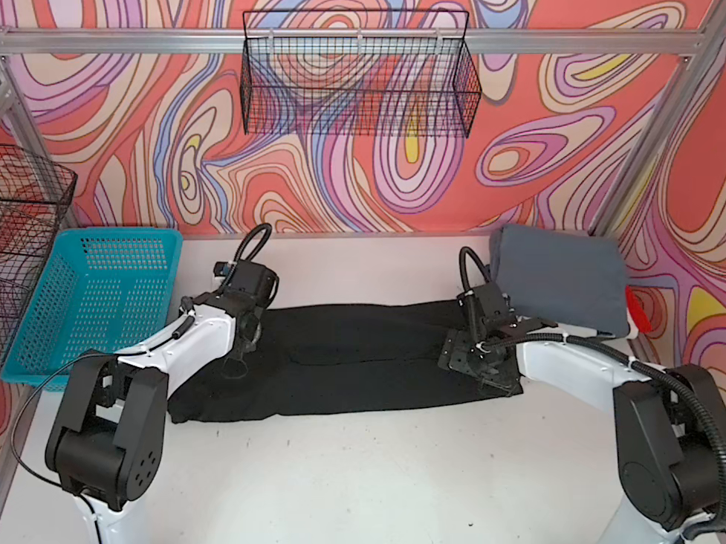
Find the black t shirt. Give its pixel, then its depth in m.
(316, 356), 1.022 m
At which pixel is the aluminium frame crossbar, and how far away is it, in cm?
(1, 40), 91.1 cm
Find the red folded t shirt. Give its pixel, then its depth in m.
(642, 319), 1.055 m
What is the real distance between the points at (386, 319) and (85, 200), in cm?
71.0
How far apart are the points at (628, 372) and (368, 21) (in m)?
0.709
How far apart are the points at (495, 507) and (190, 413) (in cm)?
51.9
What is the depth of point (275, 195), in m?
1.211
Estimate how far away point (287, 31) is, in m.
0.937
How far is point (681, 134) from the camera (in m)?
1.021
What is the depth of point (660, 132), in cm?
105.7
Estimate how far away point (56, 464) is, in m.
0.516
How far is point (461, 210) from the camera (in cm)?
125.2
